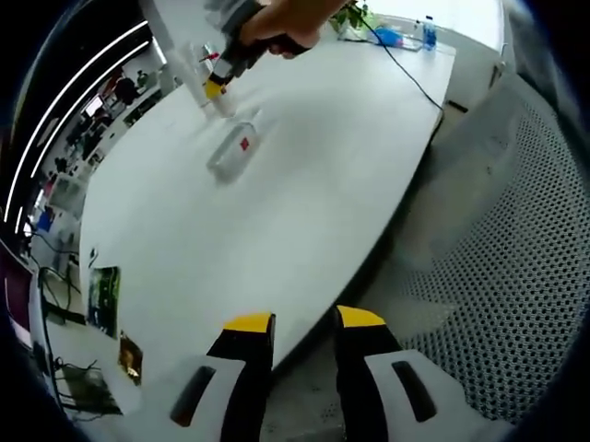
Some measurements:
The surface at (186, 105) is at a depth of 46 centimeters.
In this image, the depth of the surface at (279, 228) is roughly 18 centimeters.
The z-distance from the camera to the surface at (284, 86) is 35 centimeters.
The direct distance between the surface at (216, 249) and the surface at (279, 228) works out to 7 centimeters.
